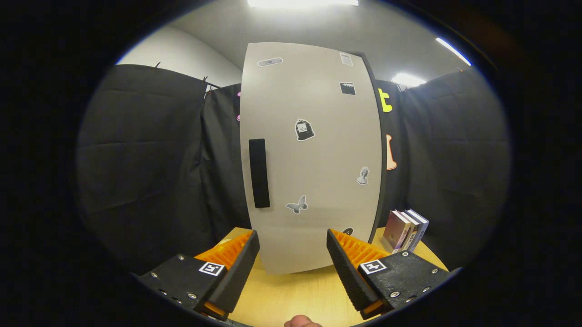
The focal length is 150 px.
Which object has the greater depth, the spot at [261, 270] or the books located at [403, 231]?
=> The spot at [261, 270] lies farther out.
